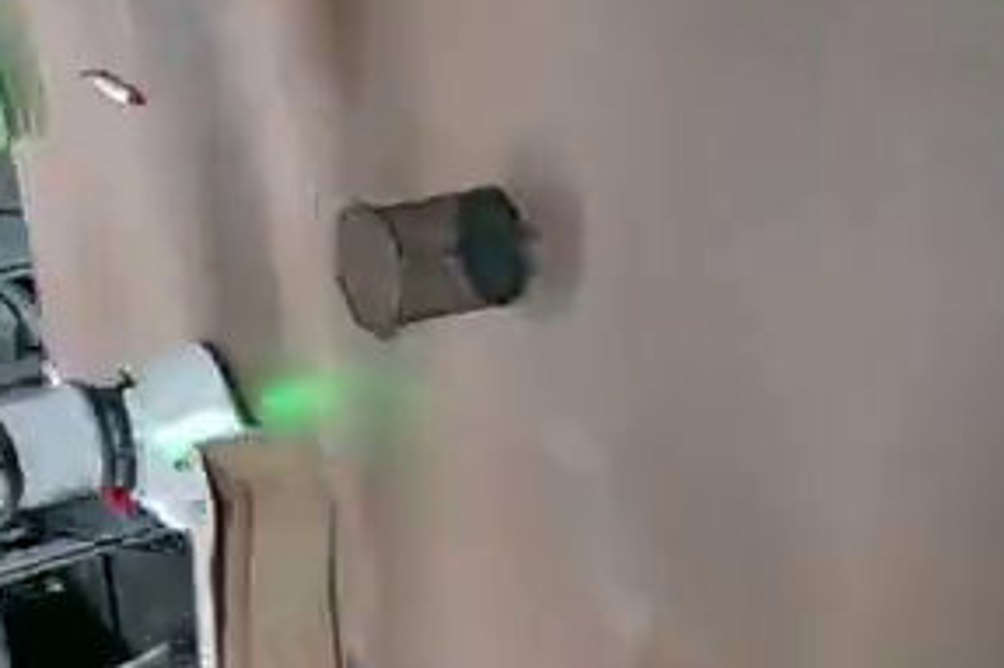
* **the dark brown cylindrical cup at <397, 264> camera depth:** 34.6 in.
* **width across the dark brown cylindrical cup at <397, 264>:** 3.0 in.
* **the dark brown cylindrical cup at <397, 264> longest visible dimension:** 5.2 in.
